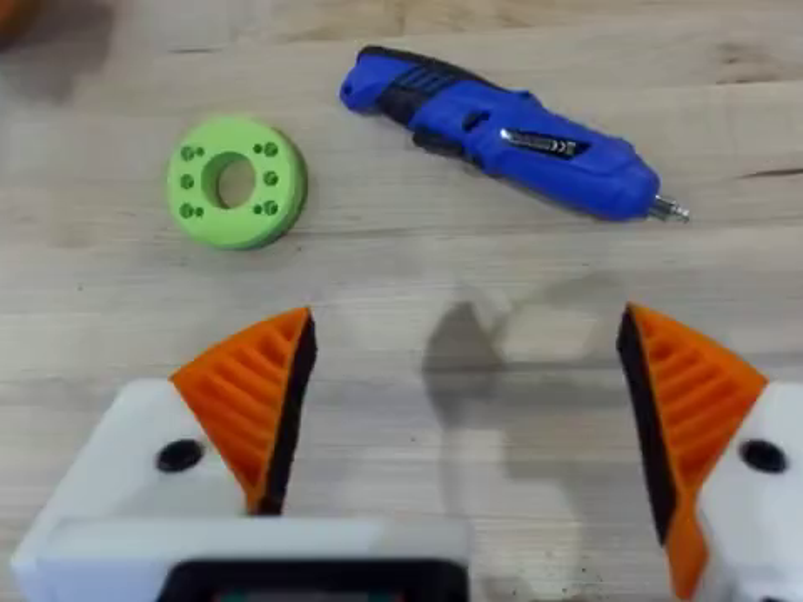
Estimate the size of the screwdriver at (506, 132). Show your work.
Physical span ≈ 22.1 cm
Endpoints: (351, 70), (675, 201)
Span in pixels = √((675 − 351)² + (201 − 70)²) = 349 px
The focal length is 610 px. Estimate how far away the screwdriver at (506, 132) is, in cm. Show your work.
Distance = focal length × physical span / span in pixels = 610 × 22.1 / 349 = 38.6 cm
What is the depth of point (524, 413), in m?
0.393
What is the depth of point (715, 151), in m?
0.387
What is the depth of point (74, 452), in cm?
42.8
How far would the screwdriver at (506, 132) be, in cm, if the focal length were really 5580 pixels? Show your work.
Distance = focal length × physical span / span in pixels = 5580 × 22.1 / 349 = 353.3 cm
